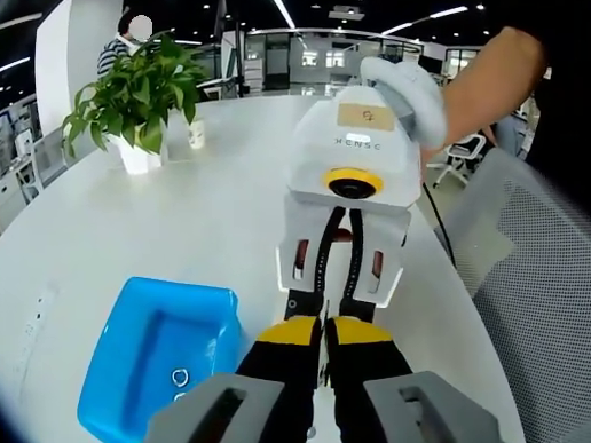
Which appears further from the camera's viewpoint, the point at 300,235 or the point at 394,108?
the point at 300,235

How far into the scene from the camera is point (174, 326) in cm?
21.2

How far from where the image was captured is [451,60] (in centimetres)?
419.4

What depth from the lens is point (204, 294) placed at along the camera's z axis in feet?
0.635

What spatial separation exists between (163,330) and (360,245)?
21.4 centimetres

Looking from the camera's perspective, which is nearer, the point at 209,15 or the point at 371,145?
the point at 371,145

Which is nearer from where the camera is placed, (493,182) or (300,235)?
(300,235)

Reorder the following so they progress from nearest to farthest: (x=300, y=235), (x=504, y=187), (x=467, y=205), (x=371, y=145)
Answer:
(x=371, y=145), (x=300, y=235), (x=504, y=187), (x=467, y=205)

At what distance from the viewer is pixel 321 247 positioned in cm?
15.5

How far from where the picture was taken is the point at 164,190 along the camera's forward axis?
1.473ft

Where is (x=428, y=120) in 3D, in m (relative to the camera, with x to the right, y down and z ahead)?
(0.062, -0.048, 0.095)

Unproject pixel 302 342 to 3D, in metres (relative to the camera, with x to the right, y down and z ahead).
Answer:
(0.002, 0.046, 0.084)

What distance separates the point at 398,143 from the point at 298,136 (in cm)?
4.5

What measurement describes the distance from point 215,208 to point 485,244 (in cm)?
41.0

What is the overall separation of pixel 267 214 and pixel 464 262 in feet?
0.986

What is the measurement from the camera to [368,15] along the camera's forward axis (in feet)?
12.446

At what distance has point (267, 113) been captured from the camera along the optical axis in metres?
1.005

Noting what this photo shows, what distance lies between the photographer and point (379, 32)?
4.312 m

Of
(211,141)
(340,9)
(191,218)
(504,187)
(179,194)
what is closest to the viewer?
(504,187)

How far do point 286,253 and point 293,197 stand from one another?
0.121ft

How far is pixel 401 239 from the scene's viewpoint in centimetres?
14.5

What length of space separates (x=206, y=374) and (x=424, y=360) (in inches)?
7.75

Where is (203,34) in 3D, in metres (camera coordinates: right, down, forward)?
(-2.209, -4.067, 3.916)
